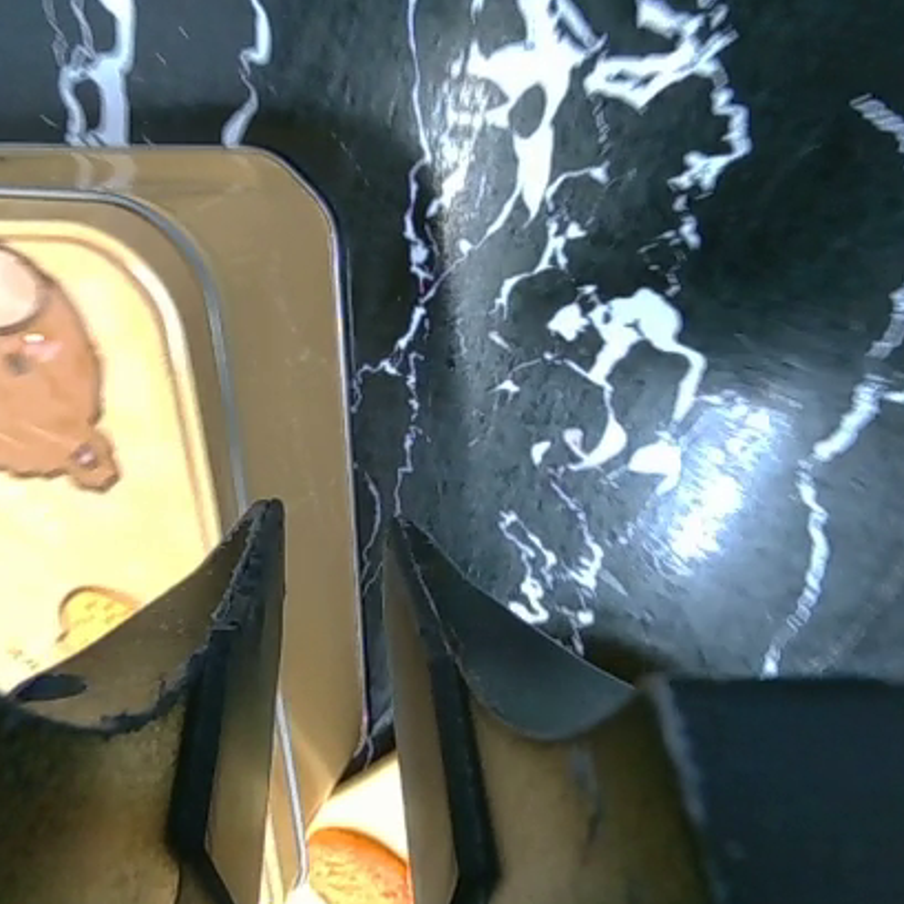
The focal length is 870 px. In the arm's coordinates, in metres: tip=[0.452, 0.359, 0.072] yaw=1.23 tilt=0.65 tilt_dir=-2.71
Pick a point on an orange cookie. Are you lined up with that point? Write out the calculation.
Orange cookie: pixel (359, 876)
Going straight down, the gripper lands at: (445, 409)
Offset right in the image ~ -0.021 m
Offset up in the image ~ -0.165 m
Image right, in the arm's axes = (cos(yaw), sin(yaw)) = (cos(1.23), sin(1.23)) = (0.334, 0.942)
Image up, in the arm's axes = (-sin(yaw), cos(yaw)) = (-0.942, 0.334)
Move = offset right * image right + offset up * image up = -0.021 * (0.334, 0.942) + (-0.165) * (-0.942, 0.334) = (0.148, -0.075) m
Goal = tip + move = (0.452, 0.359) + (0.148, -0.075) = (0.600, 0.284) m
Length of the move = sqrt(0.148**2 + (-0.075)**2) = 0.166 m
Lined up (within 0.02 m)? 0.166 >= 0.02, so no
